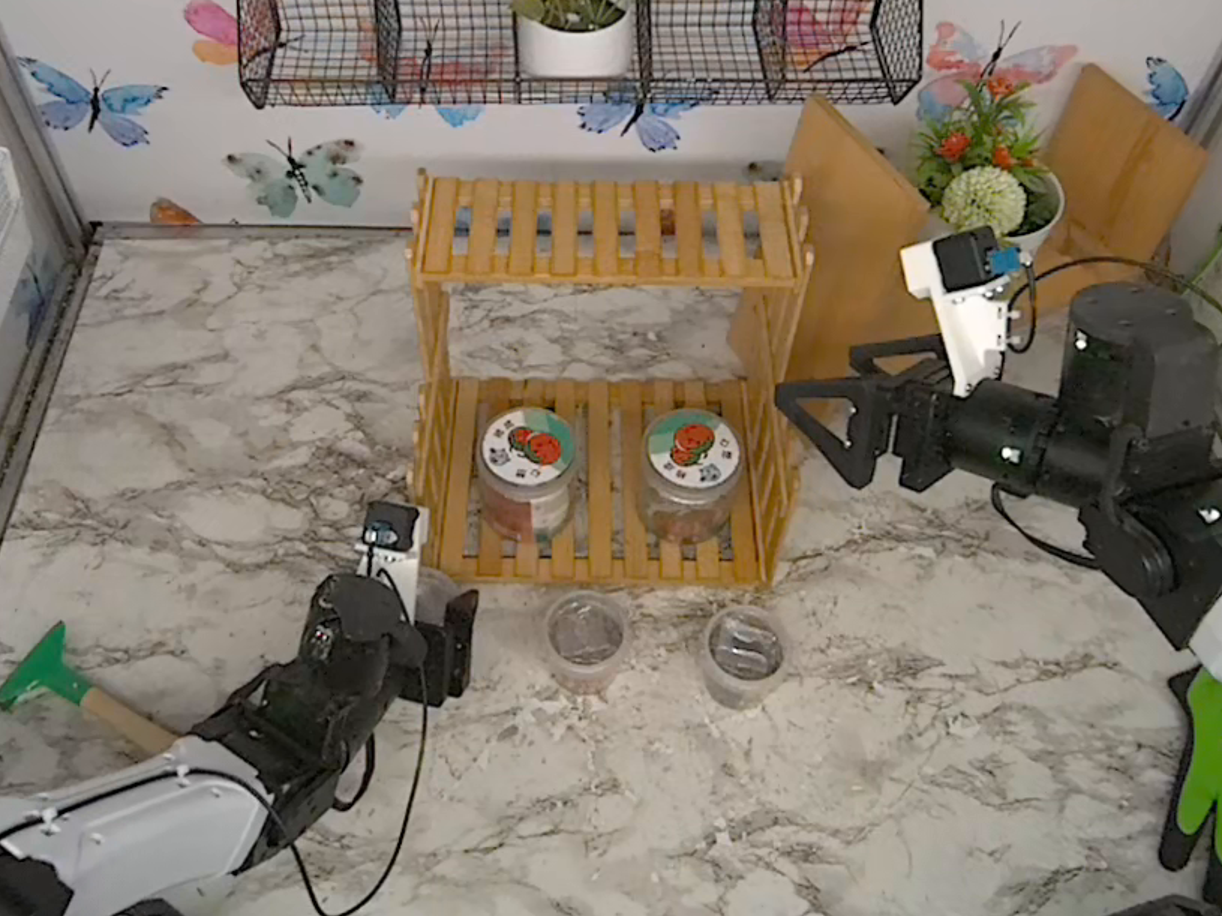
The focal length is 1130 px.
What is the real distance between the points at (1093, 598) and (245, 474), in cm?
75.3
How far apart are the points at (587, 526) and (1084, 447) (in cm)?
47.4
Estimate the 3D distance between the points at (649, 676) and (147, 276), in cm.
67.4
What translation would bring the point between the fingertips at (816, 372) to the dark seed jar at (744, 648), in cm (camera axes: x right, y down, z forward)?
-2.4, 21.7, 13.9
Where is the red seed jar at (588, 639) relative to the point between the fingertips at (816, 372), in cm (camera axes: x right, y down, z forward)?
-14.4, 21.1, 13.9
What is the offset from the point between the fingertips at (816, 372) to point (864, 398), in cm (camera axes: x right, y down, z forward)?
0.5, 1.1, -9.5
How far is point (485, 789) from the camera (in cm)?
86.2
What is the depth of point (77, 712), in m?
0.894
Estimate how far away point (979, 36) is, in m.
1.088
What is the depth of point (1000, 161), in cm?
97.3
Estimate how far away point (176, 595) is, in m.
0.962
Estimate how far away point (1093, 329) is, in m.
0.565
